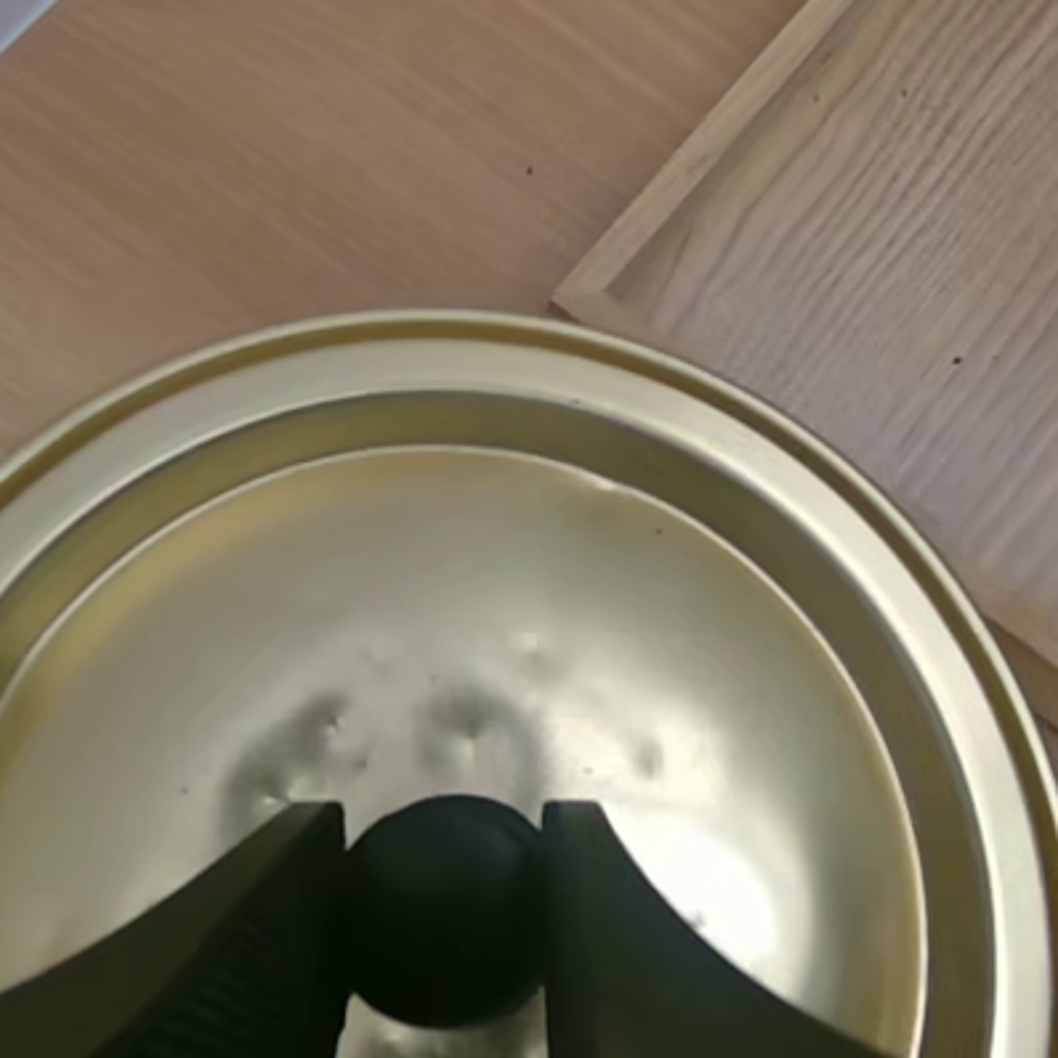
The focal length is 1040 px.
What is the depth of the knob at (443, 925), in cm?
11.8
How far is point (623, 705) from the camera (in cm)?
14.4
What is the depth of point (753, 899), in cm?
14.1
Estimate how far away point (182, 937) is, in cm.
8.6
